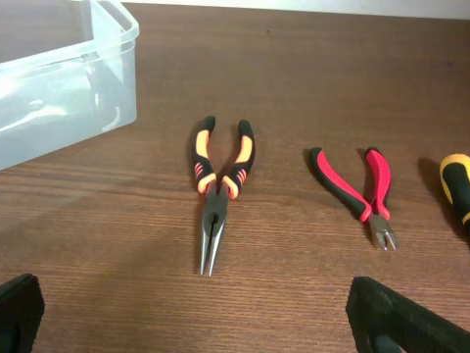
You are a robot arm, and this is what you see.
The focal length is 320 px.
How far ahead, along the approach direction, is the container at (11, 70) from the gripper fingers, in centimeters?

16.0 cm.

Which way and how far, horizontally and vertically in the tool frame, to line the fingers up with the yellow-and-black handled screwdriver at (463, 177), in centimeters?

22.6 cm right / 4.0 cm down.

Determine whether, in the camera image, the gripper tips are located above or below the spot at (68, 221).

Below.

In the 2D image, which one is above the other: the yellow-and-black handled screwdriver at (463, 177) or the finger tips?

The yellow-and-black handled screwdriver at (463, 177).

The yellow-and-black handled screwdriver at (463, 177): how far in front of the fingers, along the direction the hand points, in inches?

6.7 in.

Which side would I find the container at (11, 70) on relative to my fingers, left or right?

Left.

